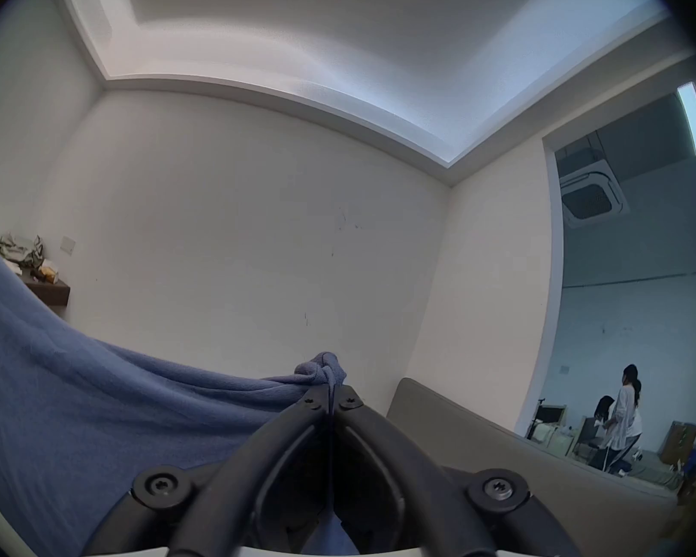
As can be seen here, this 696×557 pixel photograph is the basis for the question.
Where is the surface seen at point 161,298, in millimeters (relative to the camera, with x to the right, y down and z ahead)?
(-1046, 104, 1097)

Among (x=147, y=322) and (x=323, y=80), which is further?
(x=323, y=80)

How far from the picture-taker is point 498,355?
85.2cm

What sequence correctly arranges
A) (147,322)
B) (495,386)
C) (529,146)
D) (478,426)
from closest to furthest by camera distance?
(478,426), (495,386), (529,146), (147,322)

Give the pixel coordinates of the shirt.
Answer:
(57, 392)

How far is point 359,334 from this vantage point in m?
1.369

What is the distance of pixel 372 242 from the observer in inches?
56.81

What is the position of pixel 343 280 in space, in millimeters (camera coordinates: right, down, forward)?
(-24, 13, 1375)

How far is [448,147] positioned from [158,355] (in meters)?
2.377

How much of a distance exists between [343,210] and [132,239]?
4.339 feet

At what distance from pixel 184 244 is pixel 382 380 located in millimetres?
1408

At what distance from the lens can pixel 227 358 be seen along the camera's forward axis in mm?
1167

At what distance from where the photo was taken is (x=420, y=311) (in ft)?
4.866

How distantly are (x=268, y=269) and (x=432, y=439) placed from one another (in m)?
1.174

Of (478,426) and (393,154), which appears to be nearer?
(478,426)

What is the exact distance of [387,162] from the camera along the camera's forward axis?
1.525 meters

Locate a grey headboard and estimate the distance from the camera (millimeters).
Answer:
[480,455], 622 millimeters

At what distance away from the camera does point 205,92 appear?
1.192 metres

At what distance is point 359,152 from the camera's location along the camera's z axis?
1.481m
